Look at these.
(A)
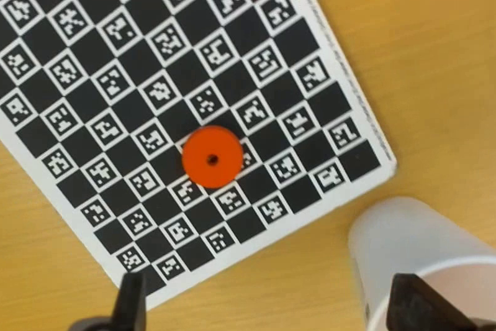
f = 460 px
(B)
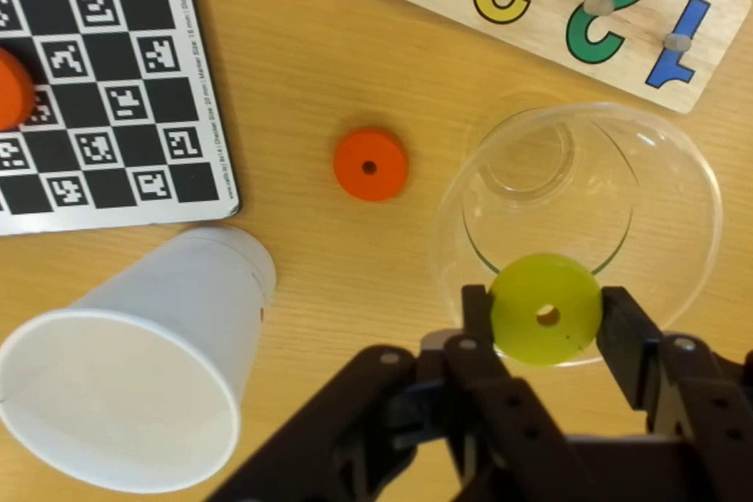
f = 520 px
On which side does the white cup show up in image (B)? left
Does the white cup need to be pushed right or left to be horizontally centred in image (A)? left
